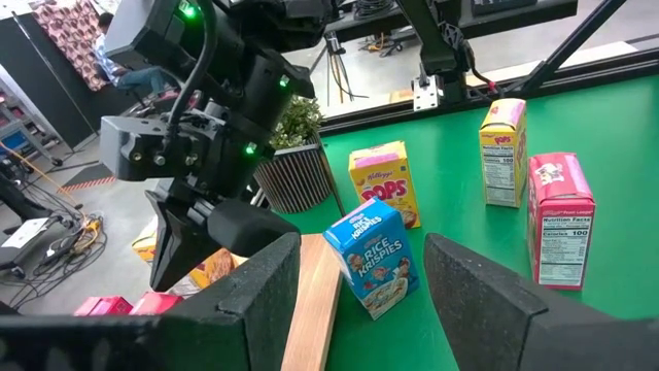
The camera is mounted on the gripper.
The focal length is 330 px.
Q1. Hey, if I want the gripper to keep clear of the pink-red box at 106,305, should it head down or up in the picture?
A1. up

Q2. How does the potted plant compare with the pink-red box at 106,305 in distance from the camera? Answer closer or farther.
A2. farther

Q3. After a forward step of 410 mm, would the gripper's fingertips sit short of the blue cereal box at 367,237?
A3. no

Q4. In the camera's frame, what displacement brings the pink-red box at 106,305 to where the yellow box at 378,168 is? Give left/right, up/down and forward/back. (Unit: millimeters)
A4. right: 250 mm, up: 125 mm, forward: 131 mm

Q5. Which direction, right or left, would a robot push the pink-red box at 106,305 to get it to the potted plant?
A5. right

